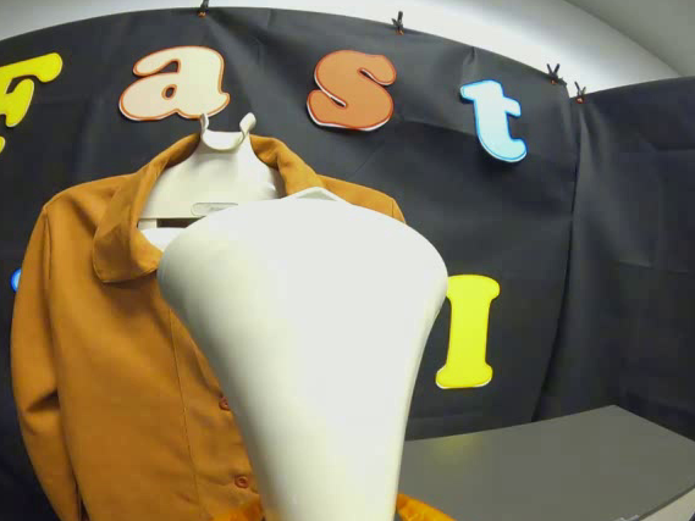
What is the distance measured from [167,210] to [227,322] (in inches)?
11.95

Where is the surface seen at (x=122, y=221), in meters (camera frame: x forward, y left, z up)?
(0.313, 0.196, 0.047)

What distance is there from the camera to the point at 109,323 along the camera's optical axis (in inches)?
12.23

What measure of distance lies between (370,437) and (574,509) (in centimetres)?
41.7

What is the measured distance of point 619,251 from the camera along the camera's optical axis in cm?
94.1

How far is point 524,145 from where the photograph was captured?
0.993 meters

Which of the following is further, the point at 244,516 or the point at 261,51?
the point at 261,51

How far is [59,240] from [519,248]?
38.58 inches

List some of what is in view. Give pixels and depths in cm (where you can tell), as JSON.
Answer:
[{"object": "garment steamer", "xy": [312, 382], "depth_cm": 9.4}, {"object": "brown shirt", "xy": [106, 382], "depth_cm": 29.7}, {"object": "white hanger", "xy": [210, 182]}, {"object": "cabinet", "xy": [558, 480], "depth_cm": 37.5}]

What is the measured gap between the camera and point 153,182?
1.104 feet

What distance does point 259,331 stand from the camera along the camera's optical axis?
9.9 centimetres

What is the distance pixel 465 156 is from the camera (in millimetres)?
938

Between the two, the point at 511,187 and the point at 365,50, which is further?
the point at 511,187

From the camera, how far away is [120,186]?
0.352 meters

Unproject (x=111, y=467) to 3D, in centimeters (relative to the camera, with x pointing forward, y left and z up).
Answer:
(28.1, 22.6, -21.5)

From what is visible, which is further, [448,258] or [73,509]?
[448,258]

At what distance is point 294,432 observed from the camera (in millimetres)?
89

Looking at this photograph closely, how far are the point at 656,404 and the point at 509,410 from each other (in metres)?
0.428
